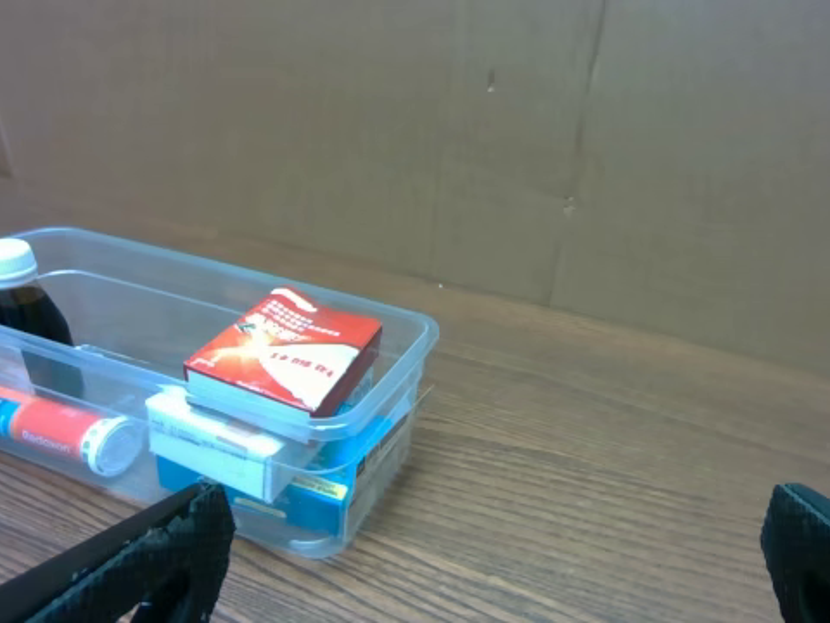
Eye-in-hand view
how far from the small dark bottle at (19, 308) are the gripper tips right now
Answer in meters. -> 0.384 meters.
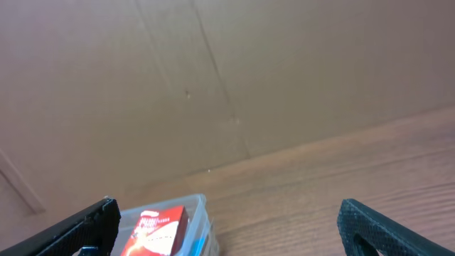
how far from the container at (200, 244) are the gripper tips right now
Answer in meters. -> 0.260 meters.
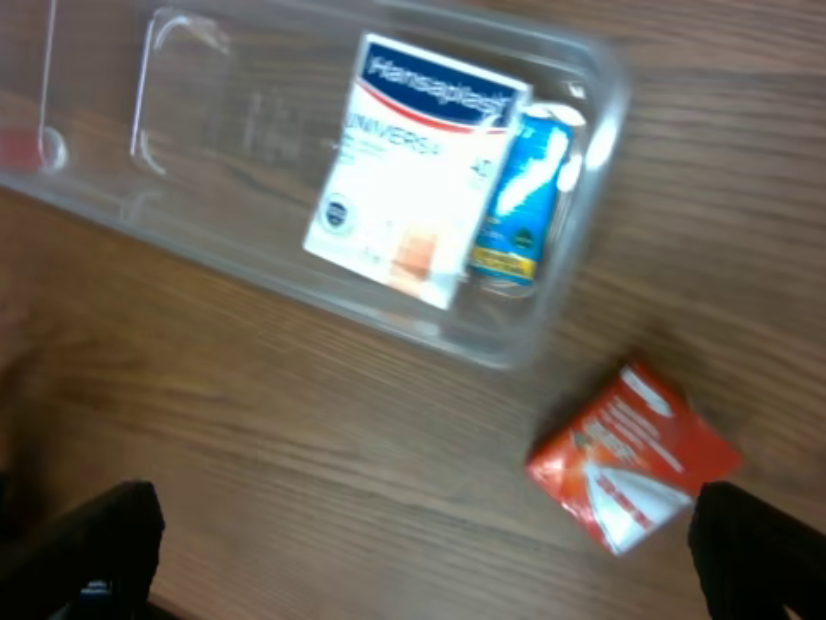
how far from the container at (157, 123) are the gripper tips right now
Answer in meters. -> 0.370 meters.
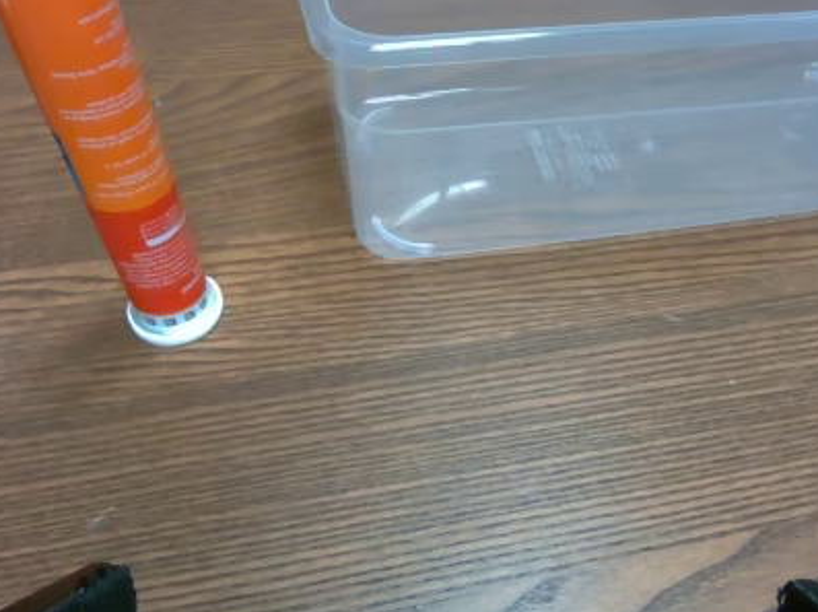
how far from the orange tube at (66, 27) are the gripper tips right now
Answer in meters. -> 0.156 meters.
